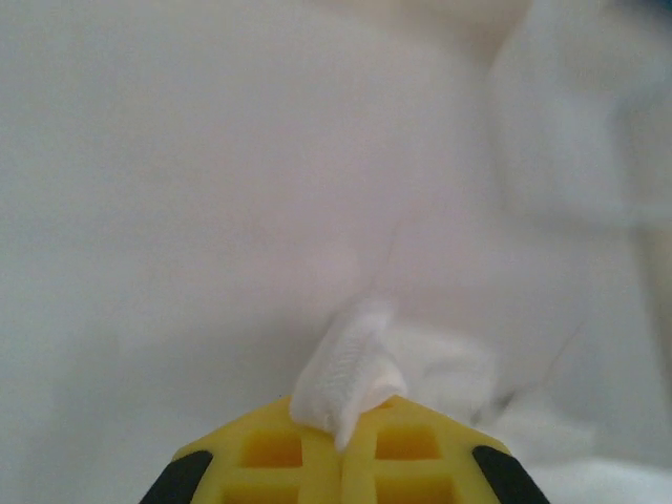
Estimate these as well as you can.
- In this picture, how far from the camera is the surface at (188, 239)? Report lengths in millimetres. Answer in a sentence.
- The estimated depth of the surface at (188, 239) from the camera is 307 mm.
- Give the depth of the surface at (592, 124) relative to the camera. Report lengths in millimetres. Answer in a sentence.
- The estimated depth of the surface at (592, 124) from the camera is 634 mm.
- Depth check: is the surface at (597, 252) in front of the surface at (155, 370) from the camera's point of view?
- Nope
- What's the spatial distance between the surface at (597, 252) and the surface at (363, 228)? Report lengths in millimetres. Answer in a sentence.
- From the surface at (597, 252) to the surface at (363, 228) it is 395 mm.
